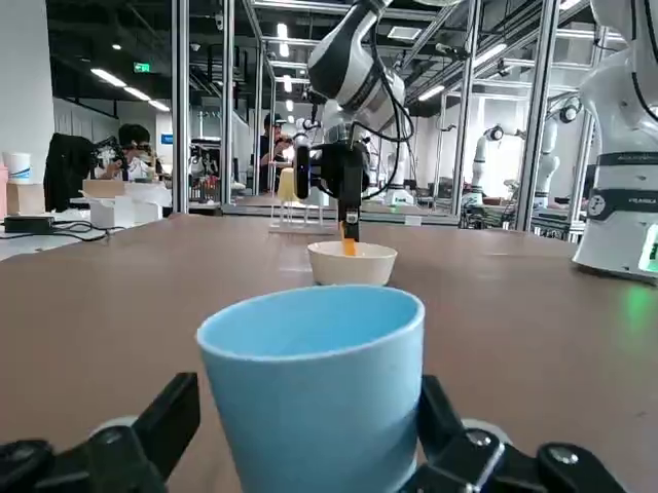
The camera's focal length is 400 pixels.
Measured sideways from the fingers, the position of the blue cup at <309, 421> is 0.4 centimetres right.
